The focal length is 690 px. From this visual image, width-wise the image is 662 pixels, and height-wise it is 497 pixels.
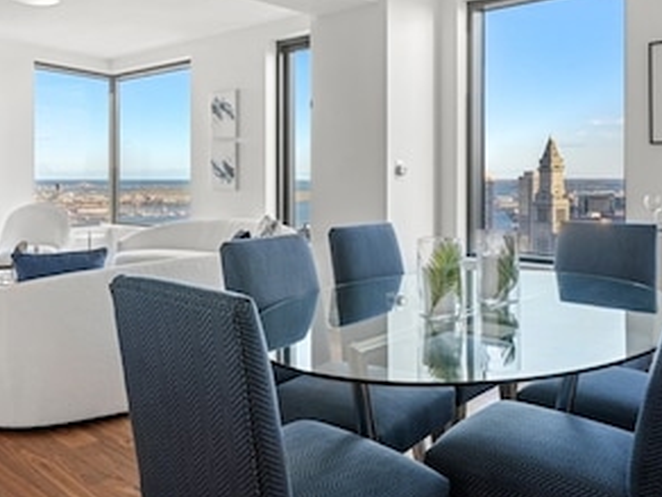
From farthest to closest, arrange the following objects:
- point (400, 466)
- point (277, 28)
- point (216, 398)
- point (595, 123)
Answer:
point (277, 28) > point (595, 123) > point (400, 466) > point (216, 398)

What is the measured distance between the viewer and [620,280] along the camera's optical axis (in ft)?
10.2

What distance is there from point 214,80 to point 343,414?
16.8 ft

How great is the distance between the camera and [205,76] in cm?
673

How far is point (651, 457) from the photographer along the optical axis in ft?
4.94

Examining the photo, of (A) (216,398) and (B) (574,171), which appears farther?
(B) (574,171)

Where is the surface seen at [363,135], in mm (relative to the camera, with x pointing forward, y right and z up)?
(4637, 215, 781)

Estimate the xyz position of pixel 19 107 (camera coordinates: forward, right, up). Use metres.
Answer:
(6.65, -3.16, 1.43)

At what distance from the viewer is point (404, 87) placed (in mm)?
4626

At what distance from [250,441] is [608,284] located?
2.19 metres

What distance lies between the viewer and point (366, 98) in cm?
460

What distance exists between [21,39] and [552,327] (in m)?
6.20

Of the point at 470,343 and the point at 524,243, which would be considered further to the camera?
the point at 524,243

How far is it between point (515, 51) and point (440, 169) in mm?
972

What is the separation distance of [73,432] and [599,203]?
3.41 metres

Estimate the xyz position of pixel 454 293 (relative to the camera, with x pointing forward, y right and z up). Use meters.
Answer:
(2.26, 0.39, -0.14)

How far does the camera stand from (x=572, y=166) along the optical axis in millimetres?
4636

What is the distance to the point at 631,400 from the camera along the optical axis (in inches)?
87.7

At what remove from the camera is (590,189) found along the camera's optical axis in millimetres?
4568

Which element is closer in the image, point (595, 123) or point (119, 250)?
point (595, 123)

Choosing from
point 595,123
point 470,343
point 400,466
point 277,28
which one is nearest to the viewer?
point 400,466

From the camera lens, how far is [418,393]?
90.8 inches

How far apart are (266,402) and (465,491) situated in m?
0.74
